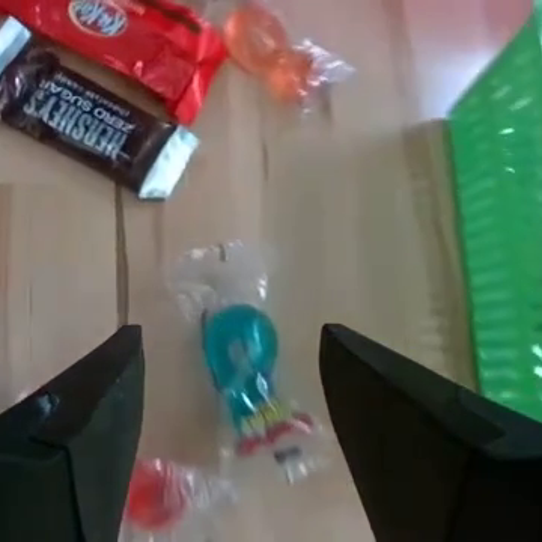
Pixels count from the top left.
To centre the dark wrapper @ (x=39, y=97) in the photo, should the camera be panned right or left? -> left
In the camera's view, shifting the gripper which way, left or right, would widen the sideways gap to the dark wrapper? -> right
